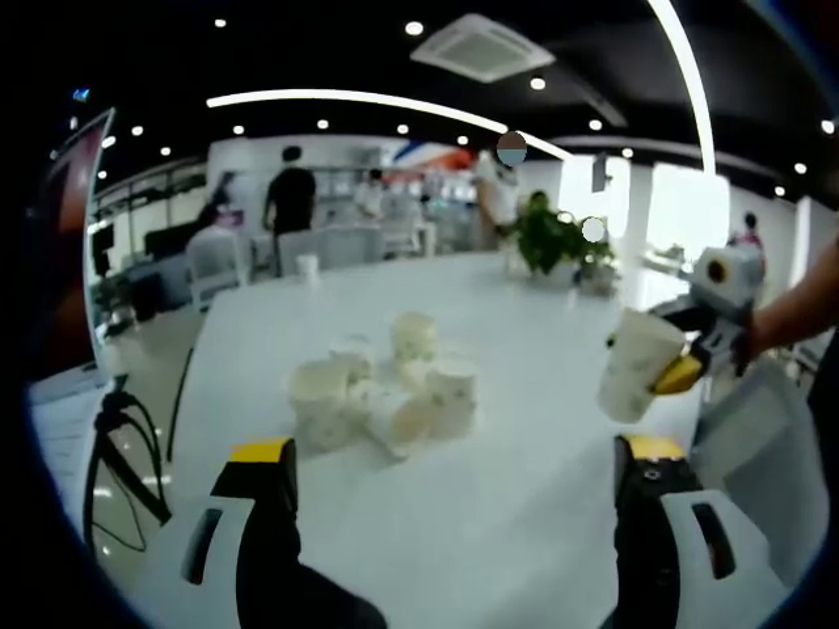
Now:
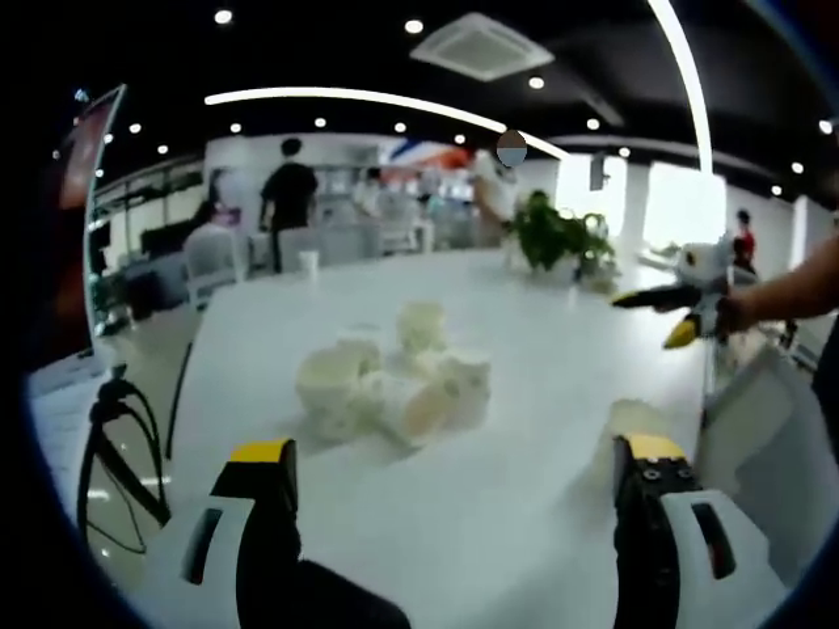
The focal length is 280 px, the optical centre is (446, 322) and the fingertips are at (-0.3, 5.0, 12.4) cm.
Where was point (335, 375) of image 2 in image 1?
[321, 387]
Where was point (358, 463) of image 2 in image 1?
[348, 469]
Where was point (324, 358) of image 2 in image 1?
[314, 369]
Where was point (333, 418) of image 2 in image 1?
[321, 427]
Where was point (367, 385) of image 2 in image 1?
[355, 396]
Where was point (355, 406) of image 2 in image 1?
[344, 415]
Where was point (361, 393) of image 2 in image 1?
[348, 404]
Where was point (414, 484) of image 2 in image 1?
[401, 492]
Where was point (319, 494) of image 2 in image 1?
[312, 500]
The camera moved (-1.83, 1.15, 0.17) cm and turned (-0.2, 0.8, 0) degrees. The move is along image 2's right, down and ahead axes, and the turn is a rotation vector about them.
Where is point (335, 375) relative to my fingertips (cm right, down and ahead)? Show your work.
Same point in image 1: (321, 387)
Lens distortion: too large to triangulate
Depth: about 24.9 cm
Right of the camera: about -10.6 cm
Down from the camera: about 5.1 cm
Offset = (right, down, depth) - fingertips = (-10.6, 5.1, 24.9) - (-0.3, 5.0, 12.4) = (-10.3, 0.1, 12.5) cm
Between the fingers? no
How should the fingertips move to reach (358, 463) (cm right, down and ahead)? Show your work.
Same point in image 1: (348, 469)
Lens distortion: too large to triangulate
Depth: about 24.4 cm
Right of the camera: about -8.8 cm
Down from the camera: about 14.1 cm
Offset = (right, down, depth) - fingertips = (-8.8, 14.1, 24.4) - (-0.3, 5.0, 12.4) = (-8.5, 9.1, 12.0) cm
Between the fingers? no
